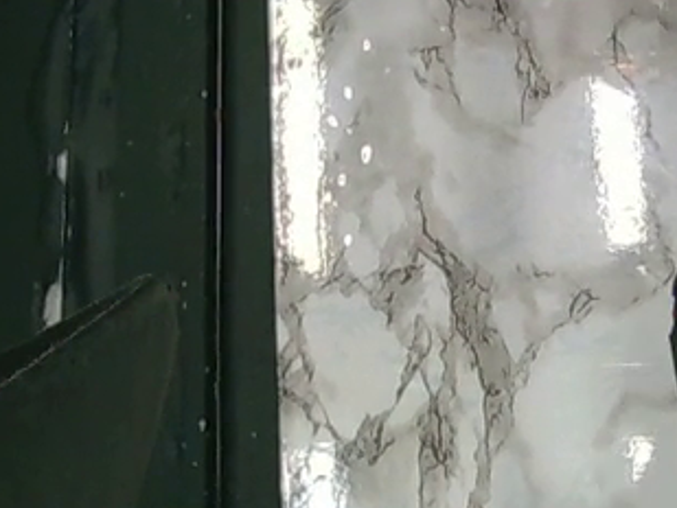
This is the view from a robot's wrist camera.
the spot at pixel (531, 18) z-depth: 0.351 meters
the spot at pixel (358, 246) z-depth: 0.355 meters
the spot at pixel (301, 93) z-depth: 0.367 meters
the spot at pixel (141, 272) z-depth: 0.372 meters
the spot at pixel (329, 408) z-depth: 0.350 meters
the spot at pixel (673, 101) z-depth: 0.336 meters
